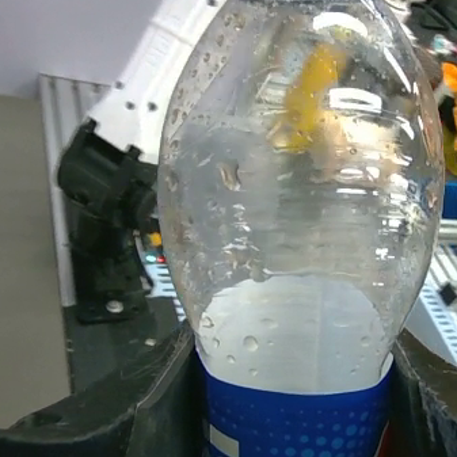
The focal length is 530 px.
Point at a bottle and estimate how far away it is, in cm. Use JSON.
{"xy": [301, 224], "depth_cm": 9.0}
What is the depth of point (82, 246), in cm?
54.4
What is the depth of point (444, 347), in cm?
70.1
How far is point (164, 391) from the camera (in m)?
0.090
